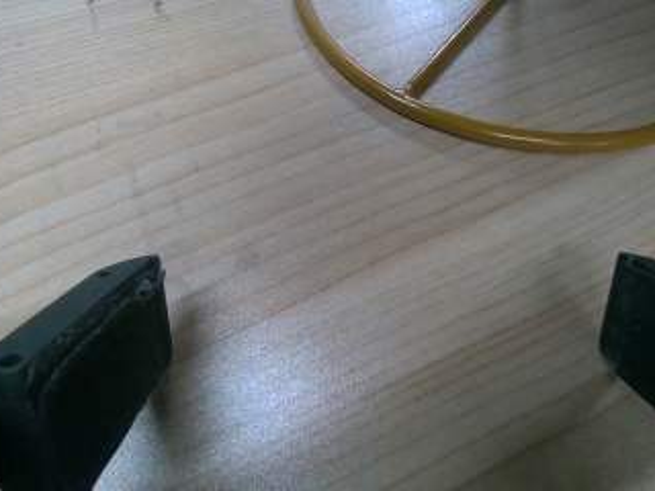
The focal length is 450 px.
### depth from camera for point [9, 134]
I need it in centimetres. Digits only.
14.2

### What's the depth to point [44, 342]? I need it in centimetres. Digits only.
6.2

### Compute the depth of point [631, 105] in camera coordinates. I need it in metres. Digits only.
0.139

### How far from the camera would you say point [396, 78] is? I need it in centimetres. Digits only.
14.6

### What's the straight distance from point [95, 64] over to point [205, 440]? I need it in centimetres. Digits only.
12.9

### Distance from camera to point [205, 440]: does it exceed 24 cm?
no

